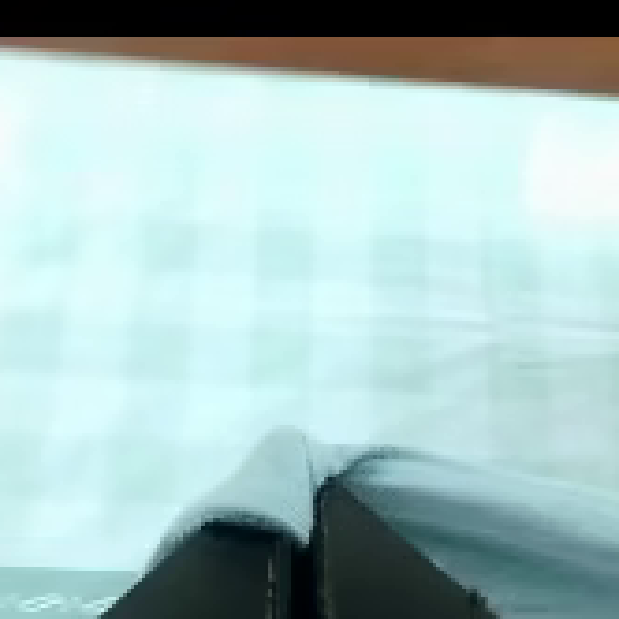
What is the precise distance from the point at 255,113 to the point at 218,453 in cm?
25.1

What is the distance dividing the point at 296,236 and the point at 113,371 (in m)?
0.15

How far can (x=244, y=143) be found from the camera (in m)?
0.63

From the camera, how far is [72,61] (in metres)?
0.65

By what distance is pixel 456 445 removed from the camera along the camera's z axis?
0.55 meters

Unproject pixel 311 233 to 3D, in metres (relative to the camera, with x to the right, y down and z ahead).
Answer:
(0.001, -0.052, 0.613)

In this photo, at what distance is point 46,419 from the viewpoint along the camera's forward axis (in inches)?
20.75

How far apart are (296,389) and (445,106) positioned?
0.25m

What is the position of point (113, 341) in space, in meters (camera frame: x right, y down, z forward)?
(-0.121, 0.020, 0.555)

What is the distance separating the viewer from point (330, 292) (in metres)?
0.59

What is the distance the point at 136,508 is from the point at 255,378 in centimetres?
10.8

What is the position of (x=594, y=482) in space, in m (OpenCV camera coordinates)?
(0.175, 0.106, 0.543)

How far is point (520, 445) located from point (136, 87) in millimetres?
360

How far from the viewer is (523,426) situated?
1.835 feet

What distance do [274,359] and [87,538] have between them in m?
0.16

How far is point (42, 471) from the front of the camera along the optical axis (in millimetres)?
512

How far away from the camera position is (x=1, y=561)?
486mm

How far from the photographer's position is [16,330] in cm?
55.1
